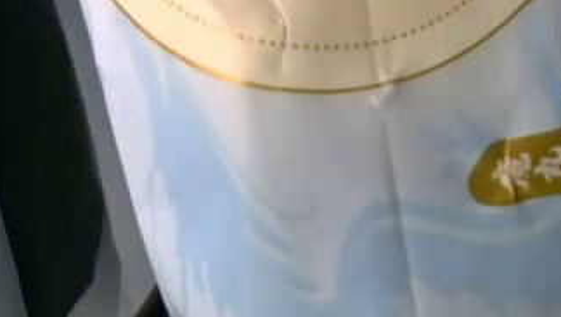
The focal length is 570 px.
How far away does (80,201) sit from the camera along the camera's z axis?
0.647ft

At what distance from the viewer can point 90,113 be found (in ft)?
0.655

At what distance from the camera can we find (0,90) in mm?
200

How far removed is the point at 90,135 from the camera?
19.9cm

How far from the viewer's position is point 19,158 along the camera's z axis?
0.654 feet

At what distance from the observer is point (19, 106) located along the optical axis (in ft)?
0.656

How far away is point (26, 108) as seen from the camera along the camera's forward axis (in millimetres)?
200

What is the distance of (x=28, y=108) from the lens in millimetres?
200

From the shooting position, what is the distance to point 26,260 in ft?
0.637
